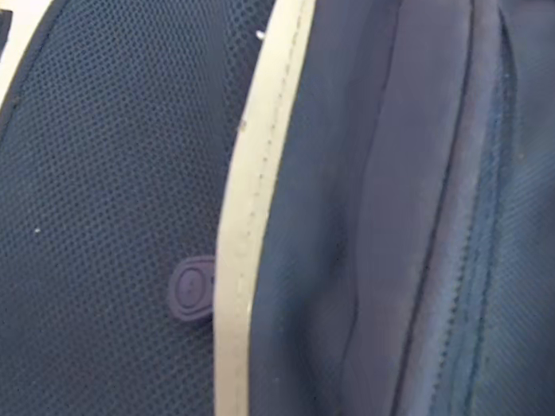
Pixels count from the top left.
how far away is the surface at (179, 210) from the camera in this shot Its depth is about 13.8 cm.
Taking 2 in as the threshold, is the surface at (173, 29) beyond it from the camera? Yep
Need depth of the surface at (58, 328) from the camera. The surface at (58, 328) sits about 14.5 cm away.
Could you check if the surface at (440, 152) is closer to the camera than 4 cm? Nope
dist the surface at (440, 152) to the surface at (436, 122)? Roughly 0.6 cm in a straight line.
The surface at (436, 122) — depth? Estimated at 8.9 cm.
